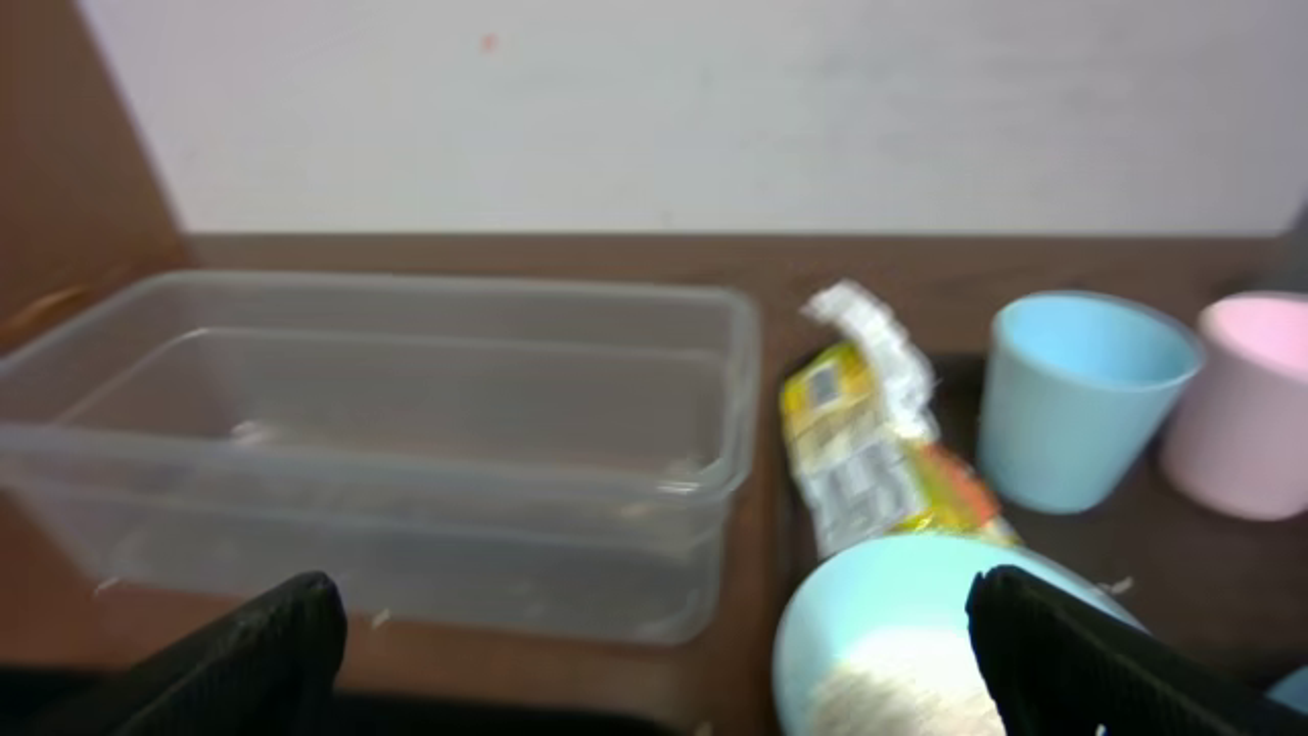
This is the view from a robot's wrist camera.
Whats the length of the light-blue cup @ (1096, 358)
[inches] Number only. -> 4
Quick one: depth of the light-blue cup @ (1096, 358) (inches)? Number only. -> 12
